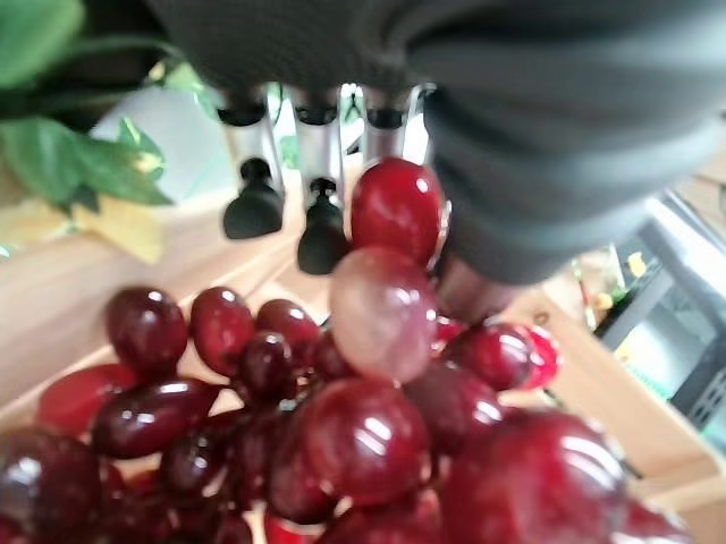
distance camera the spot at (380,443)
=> About 7.2 centimetres
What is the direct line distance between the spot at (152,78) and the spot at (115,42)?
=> About 6.7 centimetres
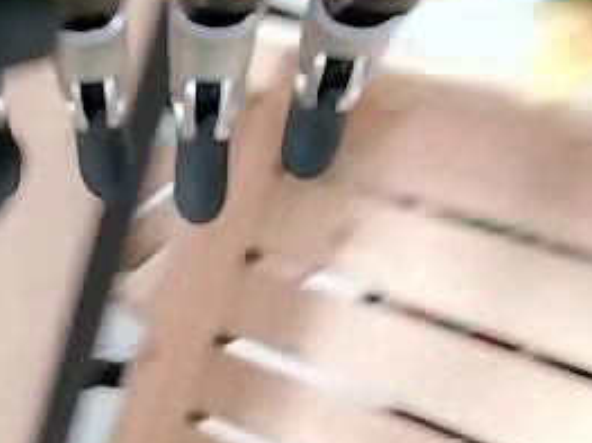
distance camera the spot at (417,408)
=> About 58.9 centimetres
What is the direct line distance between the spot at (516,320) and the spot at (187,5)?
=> About 49.4 centimetres
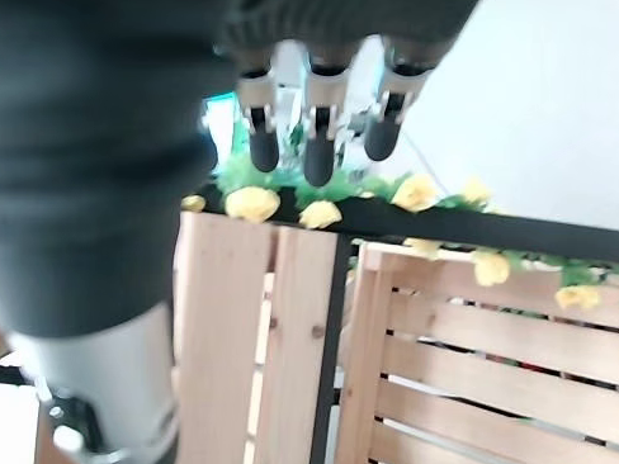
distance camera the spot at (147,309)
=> About 7.2 centimetres
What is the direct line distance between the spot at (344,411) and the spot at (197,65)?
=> About 66.9 centimetres
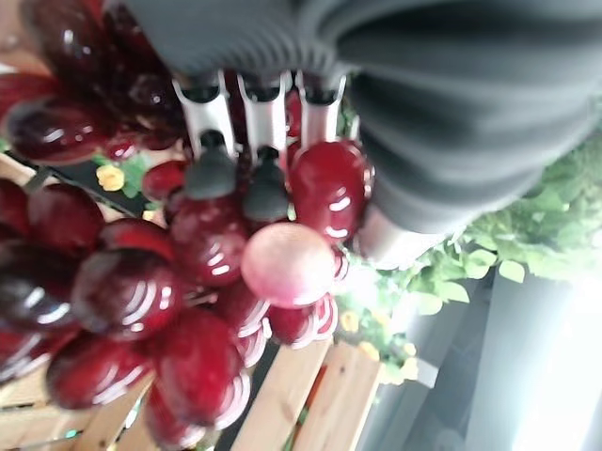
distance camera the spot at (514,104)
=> About 4.6 centimetres
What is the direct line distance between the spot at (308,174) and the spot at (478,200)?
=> About 5.1 centimetres
